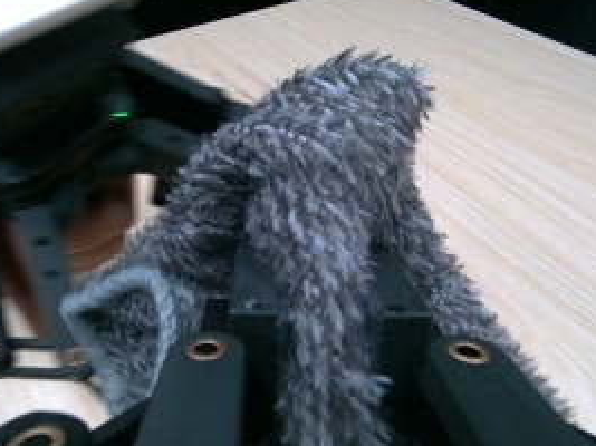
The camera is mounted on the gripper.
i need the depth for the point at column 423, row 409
7.0 centimetres

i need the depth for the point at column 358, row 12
59.4 centimetres

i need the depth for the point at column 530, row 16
148.9 centimetres

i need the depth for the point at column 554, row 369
24.9 centimetres

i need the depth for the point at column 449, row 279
10.0 centimetres

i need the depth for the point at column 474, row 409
5.9 centimetres

